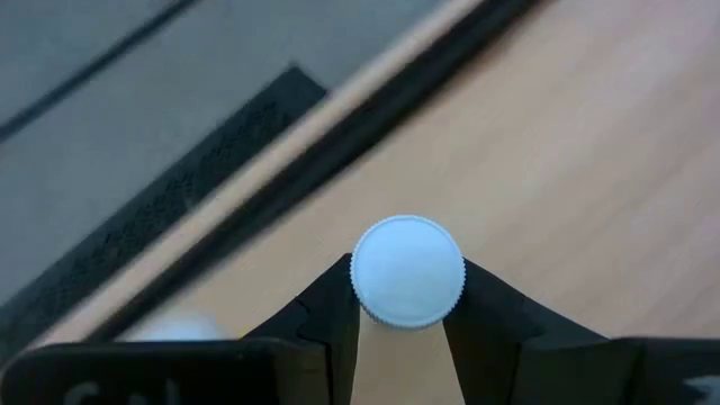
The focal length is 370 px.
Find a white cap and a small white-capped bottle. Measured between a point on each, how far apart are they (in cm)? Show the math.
White cap: pixel (407, 321), depth ≈ 7.8 cm
Small white-capped bottle: pixel (407, 270), depth ≈ 8.1 cm
Difference across the image ≈ 1.0 cm
Depth difference = 8.1 - 7.8 = 0.3 cm
Total distance = √(difference across the image² + depth difference²) = √(1.0² + 0.3²) = 1.0 cm
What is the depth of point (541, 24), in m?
0.176
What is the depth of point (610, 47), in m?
0.169
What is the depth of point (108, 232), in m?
0.508
